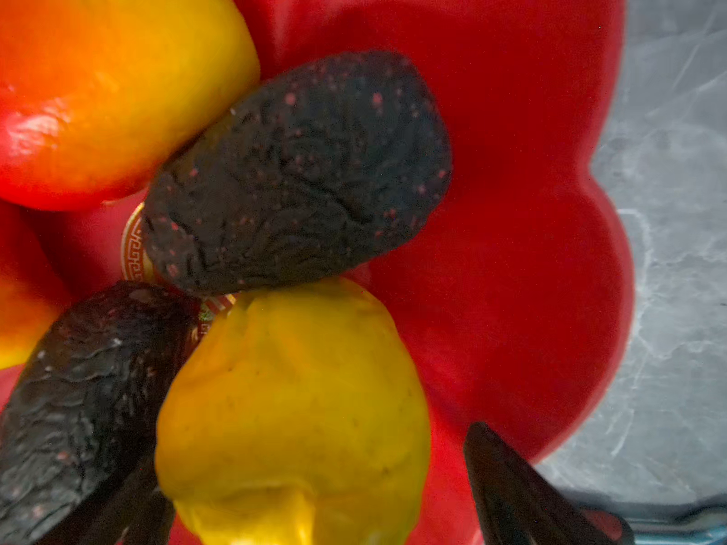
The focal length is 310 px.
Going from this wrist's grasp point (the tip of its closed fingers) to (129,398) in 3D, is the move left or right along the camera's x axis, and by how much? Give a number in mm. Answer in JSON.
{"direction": "left", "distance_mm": 53}

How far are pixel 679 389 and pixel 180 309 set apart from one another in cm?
22.8

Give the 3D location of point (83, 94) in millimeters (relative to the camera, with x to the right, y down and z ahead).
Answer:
(-60, -36, 58)

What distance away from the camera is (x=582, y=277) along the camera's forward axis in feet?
0.286

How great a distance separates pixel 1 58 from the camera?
0.052 m

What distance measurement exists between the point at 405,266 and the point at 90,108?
0.101 m

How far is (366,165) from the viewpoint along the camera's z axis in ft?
0.206

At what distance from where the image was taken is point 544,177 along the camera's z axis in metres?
0.080

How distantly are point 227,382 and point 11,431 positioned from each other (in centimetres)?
6.2

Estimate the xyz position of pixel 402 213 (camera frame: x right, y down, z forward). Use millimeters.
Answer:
(8, -12, 69)

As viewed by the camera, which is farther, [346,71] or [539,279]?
[539,279]

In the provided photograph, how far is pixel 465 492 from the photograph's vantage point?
105mm

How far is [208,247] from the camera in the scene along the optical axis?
0.069m

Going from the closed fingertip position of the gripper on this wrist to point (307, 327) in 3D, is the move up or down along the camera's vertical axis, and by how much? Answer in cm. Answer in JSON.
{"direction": "up", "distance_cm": 3.5}

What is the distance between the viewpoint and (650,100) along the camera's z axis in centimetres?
12.5

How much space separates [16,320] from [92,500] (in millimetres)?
63

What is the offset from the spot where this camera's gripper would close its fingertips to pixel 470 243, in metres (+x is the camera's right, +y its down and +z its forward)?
(0.046, -0.057, 0.008)

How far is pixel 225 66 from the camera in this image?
0.072 m

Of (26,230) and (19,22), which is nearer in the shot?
(19,22)

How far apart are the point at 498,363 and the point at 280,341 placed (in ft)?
0.239

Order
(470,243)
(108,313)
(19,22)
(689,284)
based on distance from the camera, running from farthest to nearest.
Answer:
(689,284) → (470,243) → (108,313) → (19,22)

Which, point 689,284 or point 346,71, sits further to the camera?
point 689,284

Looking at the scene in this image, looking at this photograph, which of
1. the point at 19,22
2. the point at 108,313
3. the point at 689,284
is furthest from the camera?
the point at 689,284

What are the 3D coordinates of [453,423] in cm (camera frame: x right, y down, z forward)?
(3.0, 4.8, 11.1)

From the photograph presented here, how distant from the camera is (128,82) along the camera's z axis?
0.199 feet

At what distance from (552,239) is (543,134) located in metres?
0.026

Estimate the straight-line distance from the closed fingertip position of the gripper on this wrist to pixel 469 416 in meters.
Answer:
0.049
